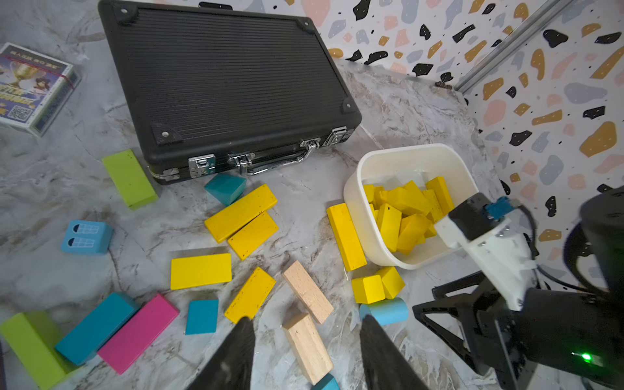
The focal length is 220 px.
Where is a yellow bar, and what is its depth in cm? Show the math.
Location: (226, 222)
Edge pixels: (211, 233), (271, 192)
Apparent size = √((271 - 211)² + (233 - 192)²) = 73 px
Actual size ≈ 8.8 cm
Distance = focal length · actual size / apparent size = 220 · 8.8 / 73 = 26.5 cm
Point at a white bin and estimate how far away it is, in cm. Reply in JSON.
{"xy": [388, 167], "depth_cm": 38.9}
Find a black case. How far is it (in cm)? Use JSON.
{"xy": [239, 98], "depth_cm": 27.2}
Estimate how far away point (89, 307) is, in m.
0.210
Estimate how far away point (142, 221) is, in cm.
24.8
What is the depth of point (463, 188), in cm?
39.8
